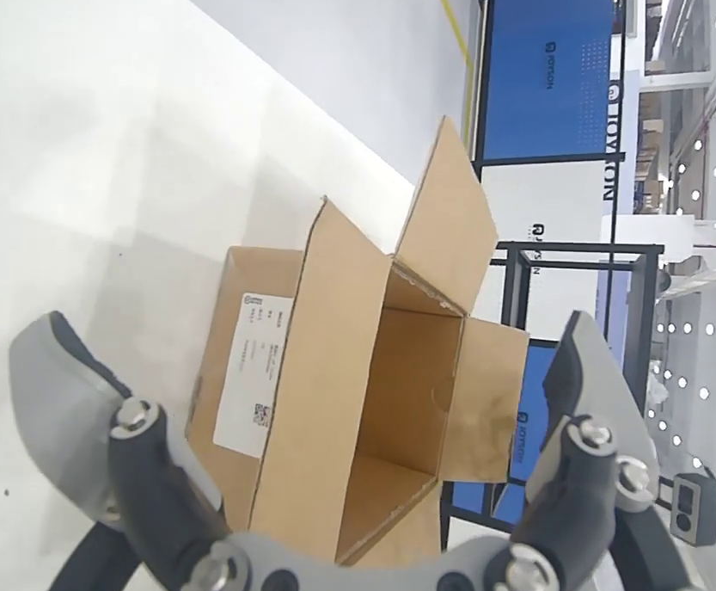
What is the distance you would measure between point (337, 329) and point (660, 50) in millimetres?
5894

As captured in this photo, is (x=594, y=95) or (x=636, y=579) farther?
(x=594, y=95)

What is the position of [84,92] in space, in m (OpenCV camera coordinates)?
(-0.173, -0.128, 0.257)

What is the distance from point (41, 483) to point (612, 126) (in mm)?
3449

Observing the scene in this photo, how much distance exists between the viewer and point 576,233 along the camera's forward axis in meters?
2.849

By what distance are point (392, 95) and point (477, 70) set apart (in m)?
1.633

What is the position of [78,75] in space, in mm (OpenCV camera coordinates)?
(-174, -137, 253)

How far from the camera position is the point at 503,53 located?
315.1cm

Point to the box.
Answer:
(360, 398)

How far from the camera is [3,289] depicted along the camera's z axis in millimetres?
232

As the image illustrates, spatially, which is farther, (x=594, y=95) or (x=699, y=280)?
(x=699, y=280)

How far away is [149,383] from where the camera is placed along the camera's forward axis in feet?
1.042

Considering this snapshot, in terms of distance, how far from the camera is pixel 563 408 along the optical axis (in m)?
0.097

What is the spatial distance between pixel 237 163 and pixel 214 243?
0.252 ft

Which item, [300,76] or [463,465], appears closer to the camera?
[463,465]

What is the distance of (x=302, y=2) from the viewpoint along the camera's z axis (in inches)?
54.96

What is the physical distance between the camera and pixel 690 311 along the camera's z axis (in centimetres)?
524.4

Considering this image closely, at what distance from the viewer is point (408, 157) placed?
7.449 ft
